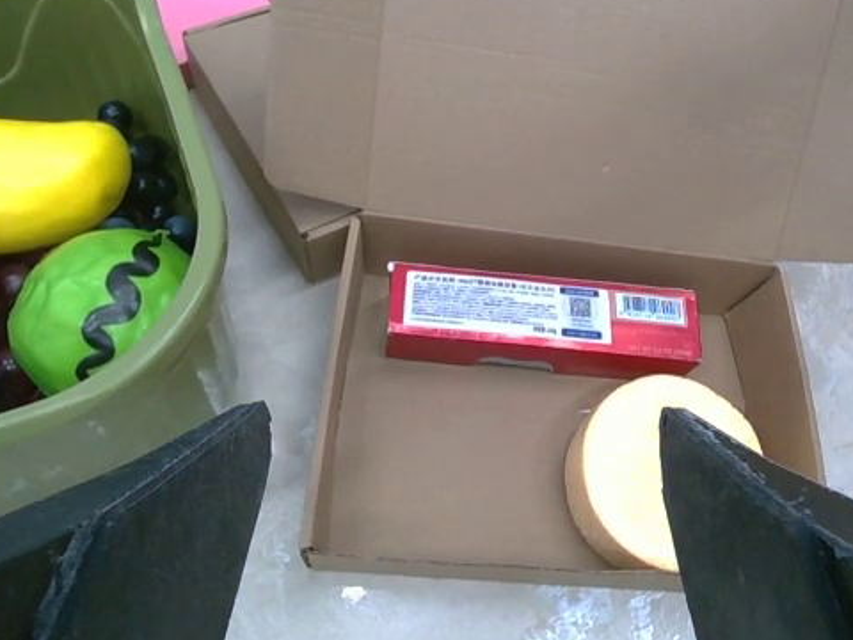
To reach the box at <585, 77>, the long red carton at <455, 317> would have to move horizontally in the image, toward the right.
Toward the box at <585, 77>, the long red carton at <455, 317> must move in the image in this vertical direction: up.
